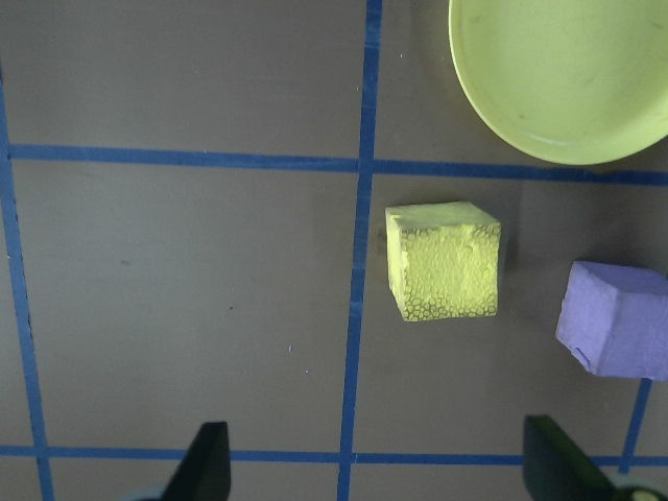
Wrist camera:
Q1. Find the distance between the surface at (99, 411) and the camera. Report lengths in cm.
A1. about 38.1 cm

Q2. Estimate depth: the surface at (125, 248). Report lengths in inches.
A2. about 13.6 in

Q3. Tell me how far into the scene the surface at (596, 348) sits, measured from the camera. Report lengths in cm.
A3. about 32.1 cm

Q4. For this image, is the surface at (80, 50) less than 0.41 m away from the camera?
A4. yes

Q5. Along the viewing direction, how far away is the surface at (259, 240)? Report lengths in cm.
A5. about 34.7 cm

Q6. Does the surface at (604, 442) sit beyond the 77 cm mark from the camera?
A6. no

